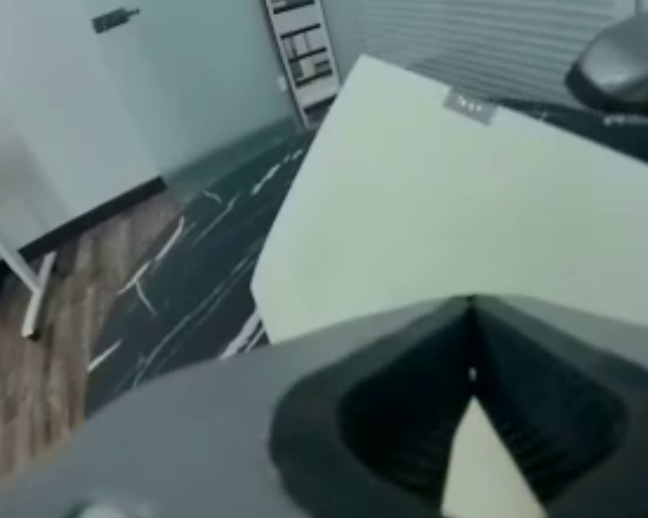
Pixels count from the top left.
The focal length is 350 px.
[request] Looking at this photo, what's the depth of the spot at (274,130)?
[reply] about 213 cm
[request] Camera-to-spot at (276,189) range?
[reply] about 56 cm
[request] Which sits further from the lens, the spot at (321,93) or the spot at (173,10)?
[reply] the spot at (321,93)
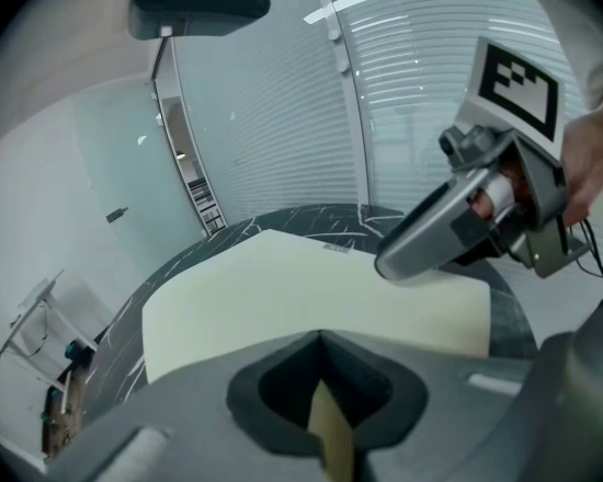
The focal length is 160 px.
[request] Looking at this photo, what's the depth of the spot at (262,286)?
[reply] about 15 cm
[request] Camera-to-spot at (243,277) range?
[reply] about 16 cm
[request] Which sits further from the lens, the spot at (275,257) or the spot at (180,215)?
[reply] the spot at (180,215)
